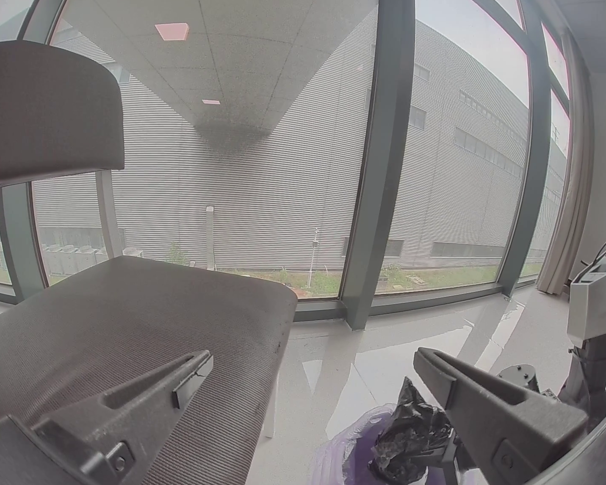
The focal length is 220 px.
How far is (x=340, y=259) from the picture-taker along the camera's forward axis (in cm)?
95.6

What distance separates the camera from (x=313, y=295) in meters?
0.99

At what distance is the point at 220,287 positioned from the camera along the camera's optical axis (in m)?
0.31

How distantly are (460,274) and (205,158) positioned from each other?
5.057ft

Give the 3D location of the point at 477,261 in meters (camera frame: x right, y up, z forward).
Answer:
(1.176, -0.124, 1.224)

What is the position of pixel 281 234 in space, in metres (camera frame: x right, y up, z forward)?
(-0.082, 0.031, 0.853)

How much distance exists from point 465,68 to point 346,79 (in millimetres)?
742

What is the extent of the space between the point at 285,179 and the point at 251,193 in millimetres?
132

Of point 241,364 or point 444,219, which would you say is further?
point 444,219

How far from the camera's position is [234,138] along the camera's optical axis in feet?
2.26

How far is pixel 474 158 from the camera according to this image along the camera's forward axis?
94.9 cm

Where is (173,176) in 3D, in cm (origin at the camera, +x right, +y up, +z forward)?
(-44.9, 22.8, 67.9)

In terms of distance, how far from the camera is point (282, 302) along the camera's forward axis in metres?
0.30

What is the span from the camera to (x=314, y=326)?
91.3cm

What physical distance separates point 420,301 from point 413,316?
0.369ft

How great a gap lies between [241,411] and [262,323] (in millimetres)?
113

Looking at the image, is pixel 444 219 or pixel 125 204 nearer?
pixel 125 204

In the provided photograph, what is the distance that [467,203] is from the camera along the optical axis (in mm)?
1032

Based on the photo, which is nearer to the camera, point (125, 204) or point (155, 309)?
point (155, 309)

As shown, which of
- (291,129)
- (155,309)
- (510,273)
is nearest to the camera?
(155,309)

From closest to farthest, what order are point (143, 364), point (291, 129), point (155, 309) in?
point (143, 364)
point (155, 309)
point (291, 129)

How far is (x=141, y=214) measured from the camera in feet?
2.26

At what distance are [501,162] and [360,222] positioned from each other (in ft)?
3.60
